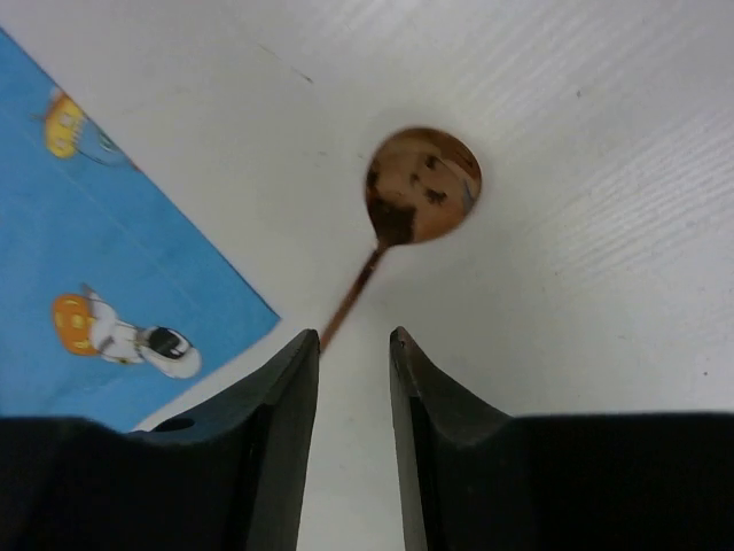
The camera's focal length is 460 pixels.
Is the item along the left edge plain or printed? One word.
Printed
how far away is the spot at pixel column 205, row 21 from the camera in this shot
Measure in inches. Just the number.
6.6
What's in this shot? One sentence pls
A shiny copper-colored spoon lies on a white surface in front of a black gripper, with a blue cloth showing cartoon figures on the left.
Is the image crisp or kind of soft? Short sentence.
It's somewhat soft and blurry.
